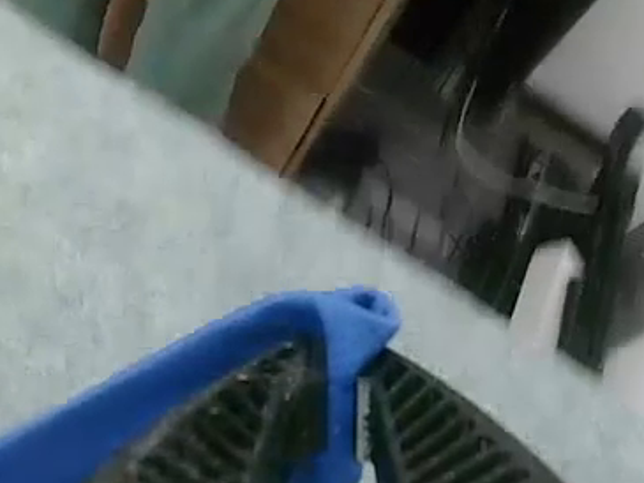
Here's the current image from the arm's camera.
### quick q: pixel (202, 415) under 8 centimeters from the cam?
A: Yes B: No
B

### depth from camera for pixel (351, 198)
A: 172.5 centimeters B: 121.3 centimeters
B

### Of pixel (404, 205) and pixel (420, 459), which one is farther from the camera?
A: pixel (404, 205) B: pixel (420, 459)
A

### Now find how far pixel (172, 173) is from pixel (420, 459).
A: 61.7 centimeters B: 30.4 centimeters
B

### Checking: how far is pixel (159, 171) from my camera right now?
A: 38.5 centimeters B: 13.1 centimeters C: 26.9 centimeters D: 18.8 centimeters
A

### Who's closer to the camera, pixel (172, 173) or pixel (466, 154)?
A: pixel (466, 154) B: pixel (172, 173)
B

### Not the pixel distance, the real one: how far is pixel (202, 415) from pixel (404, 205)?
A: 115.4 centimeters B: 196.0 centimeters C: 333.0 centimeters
A

